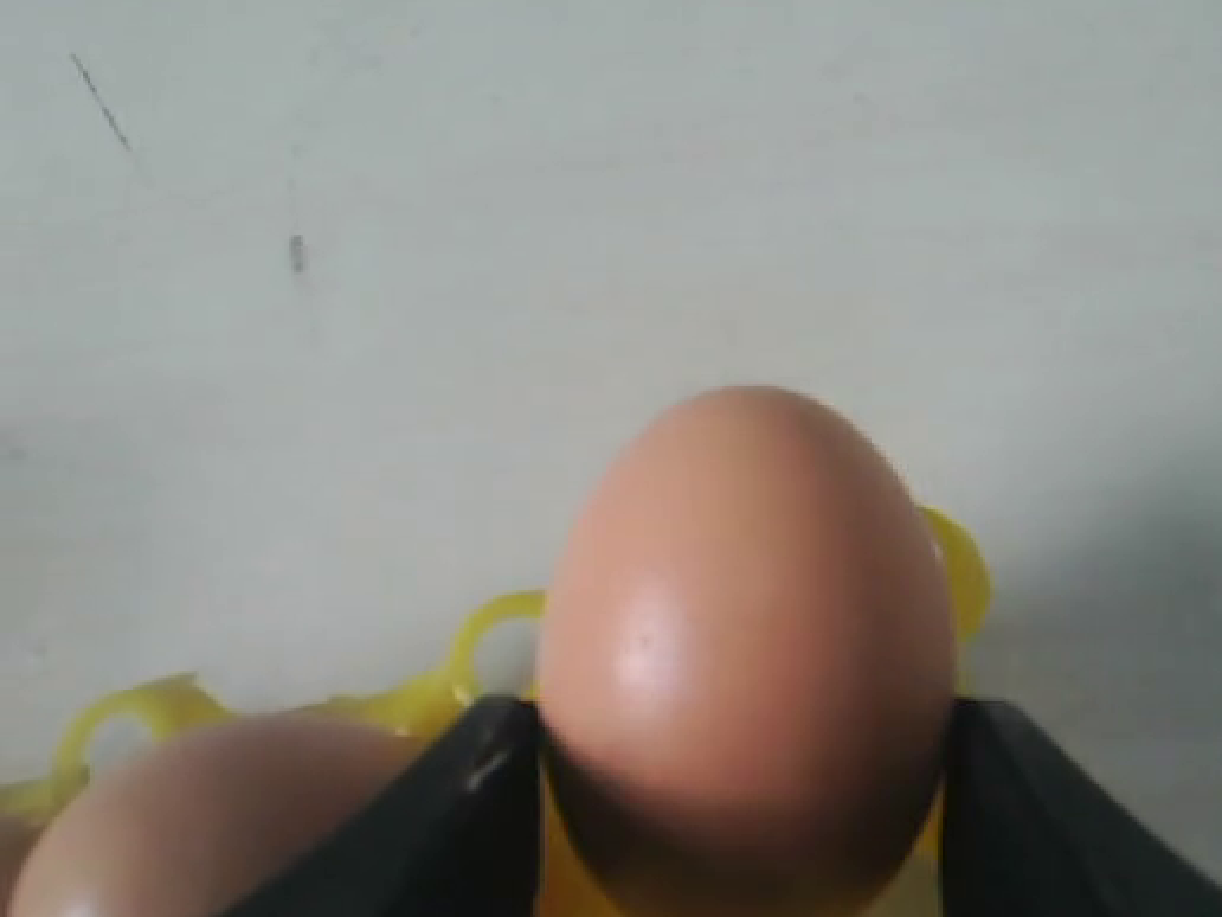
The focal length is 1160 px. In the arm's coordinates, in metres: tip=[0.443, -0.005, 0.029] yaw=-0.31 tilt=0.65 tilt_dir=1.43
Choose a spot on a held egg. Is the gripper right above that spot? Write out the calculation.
Held egg: at (747, 593)
Going straight down, the gripper lands at: (749, 778)
Offset right in the picture ≈ 0.003 m
Offset up in the picture ≈ 0.015 m
Picture right, in the arm's axes = (cos(yaw), sin(yaw)) = (cos(-0.31), sin(-0.31)) = (0.952, -0.305)
Picture up, in the arm's axes = (-sin(yaw), cos(yaw)) = (0.305, 0.952)
Move = offset right × picture right + offset up × picture up = 0.003 × (0.952, -0.305) + 0.015 × (0.305, 0.952) = (0.007, 0.013) m
Target = tip + move = (0.443, -0.005) + (0.007, 0.013) = (0.450, 0.008) m
Length of the move = √(0.007² + 0.013²) = 0.015 m
Lined up (within 0.02 m)? 0.015 < 0.02, so yes
